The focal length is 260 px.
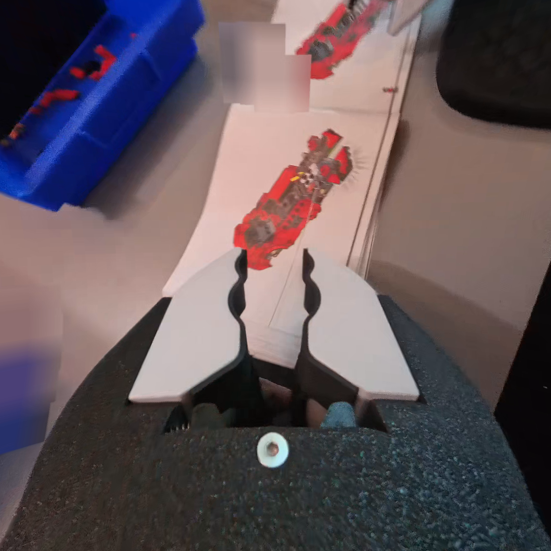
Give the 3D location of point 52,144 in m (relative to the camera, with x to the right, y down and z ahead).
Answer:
(-0.163, -0.096, 0.186)

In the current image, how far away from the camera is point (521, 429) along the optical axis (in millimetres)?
146

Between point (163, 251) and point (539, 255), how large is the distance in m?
0.26

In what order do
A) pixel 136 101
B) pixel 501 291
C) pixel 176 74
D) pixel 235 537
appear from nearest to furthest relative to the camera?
pixel 235 537
pixel 501 291
pixel 136 101
pixel 176 74

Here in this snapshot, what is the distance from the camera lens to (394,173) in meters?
0.19

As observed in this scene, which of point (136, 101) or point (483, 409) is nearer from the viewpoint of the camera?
point (483, 409)

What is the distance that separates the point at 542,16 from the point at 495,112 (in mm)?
67

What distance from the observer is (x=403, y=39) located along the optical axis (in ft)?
0.67

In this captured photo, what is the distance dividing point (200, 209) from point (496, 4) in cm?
25.6

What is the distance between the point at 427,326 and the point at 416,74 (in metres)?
0.19

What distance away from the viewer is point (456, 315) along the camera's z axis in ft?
0.54

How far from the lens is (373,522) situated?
43 millimetres

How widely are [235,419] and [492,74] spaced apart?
0.928 feet

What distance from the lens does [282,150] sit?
0.21m

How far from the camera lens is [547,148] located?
17.2 centimetres

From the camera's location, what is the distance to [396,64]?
0.664 feet

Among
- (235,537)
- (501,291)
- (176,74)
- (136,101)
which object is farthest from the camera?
(176,74)

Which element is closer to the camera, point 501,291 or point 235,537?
point 235,537

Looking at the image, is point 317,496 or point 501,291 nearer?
point 317,496

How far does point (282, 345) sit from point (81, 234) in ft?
0.67

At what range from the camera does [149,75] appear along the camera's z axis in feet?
0.66

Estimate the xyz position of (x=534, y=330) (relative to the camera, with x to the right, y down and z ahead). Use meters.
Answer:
(0.151, 0.032, 0.155)

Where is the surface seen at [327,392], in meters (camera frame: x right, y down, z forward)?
(0.014, 0.031, 0.071)
